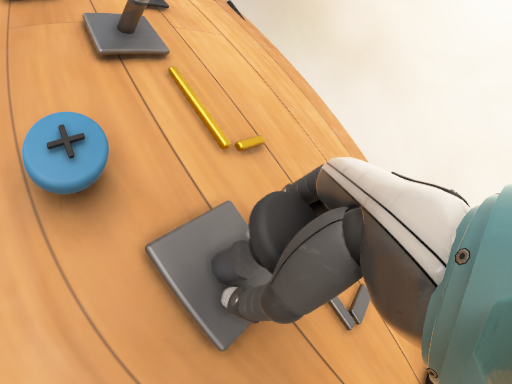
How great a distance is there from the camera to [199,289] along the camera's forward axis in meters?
0.156

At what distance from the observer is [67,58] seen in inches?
7.15

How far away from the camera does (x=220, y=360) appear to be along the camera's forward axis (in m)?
0.149

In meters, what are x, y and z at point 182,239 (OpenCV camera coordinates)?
(-0.051, 0.033, 0.167)

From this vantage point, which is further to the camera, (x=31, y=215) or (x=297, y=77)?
(x=297, y=77)

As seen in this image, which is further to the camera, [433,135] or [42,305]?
[433,135]

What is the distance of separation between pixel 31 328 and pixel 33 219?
0.069 metres

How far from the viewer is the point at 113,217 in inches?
6.11

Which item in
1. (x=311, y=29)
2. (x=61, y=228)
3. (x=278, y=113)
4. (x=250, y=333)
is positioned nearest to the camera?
(x=61, y=228)

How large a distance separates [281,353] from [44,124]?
0.246 meters

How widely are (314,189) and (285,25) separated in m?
0.843

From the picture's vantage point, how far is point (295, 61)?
2.553 ft

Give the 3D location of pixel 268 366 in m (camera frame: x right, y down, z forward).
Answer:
(0.010, 0.140, 0.167)

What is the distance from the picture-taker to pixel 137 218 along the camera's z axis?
16.7cm

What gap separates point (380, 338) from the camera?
27.0 centimetres

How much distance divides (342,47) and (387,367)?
824 millimetres

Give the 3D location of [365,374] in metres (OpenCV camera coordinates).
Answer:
(0.130, 0.217, 0.221)

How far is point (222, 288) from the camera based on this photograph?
167mm

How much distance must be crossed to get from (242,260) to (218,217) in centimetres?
4.9

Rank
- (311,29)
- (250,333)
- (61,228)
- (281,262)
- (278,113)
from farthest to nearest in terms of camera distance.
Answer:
1. (311,29)
2. (278,113)
3. (250,333)
4. (61,228)
5. (281,262)

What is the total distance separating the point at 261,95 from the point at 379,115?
0.489 meters

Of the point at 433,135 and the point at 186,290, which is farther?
the point at 433,135

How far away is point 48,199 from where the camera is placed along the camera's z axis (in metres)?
0.128
